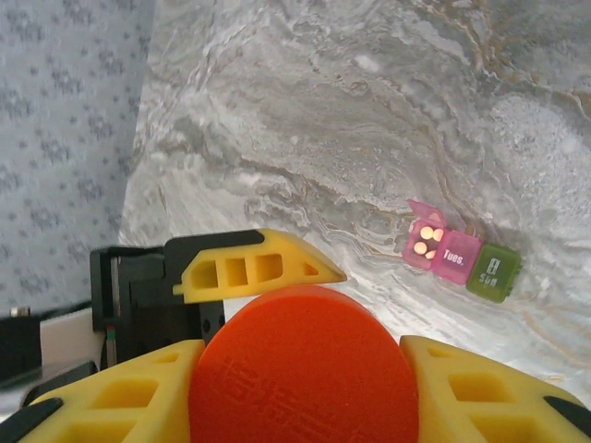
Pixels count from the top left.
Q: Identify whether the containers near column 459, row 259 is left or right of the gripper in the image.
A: right
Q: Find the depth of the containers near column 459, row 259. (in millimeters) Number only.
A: 289
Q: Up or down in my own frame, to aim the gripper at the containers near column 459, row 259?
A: down
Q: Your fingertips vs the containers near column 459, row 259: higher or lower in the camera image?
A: lower
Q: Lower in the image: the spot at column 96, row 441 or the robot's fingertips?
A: the spot at column 96, row 441
